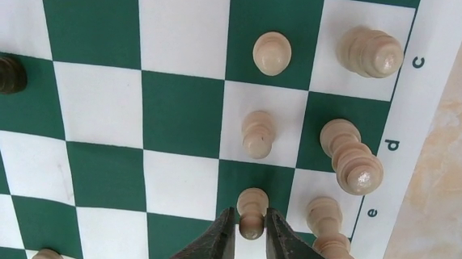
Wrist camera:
**Question:** To line up the gripper with the dark brown pawn at (13,77), which way, right or left, should the gripper be moved in the camera's view?
**Answer:** Left.

**Question:** If a pan meant to centre the dark brown pawn at (13,77) went the right way but far too far, which edge of the view would the dark brown pawn at (13,77) drift toward, right or left?
**Answer:** Right.

